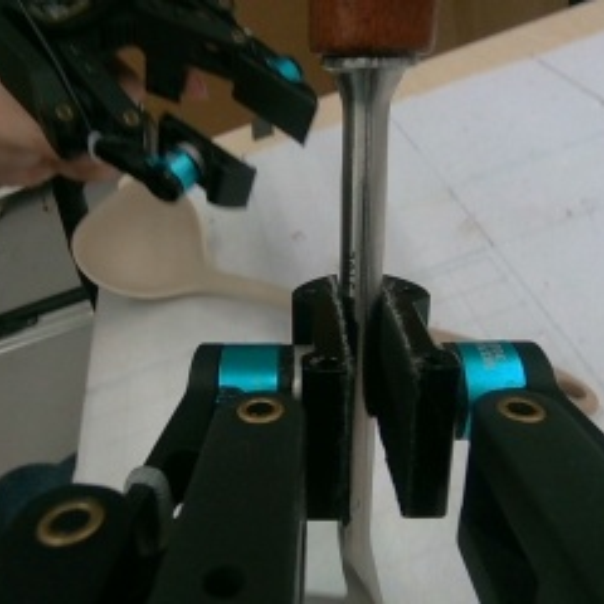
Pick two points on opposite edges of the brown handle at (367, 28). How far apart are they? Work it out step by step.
Actual span ≈ 1.9 cm
Endpoints: (310, 28), (434, 28)
Span in pixels = 434 − 310 = 124 px
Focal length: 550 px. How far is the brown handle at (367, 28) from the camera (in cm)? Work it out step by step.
Distance = focal length × actual span / span in pixels = 550 × 1.9 / 124 = 8.4 cm
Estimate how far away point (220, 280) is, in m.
0.34
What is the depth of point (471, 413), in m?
0.07
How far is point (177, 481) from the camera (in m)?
0.07
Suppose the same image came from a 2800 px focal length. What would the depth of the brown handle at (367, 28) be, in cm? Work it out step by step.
Distance = focal length × actual span / span in pixels = 2800 × 1.9 / 124 = 42.9 cm
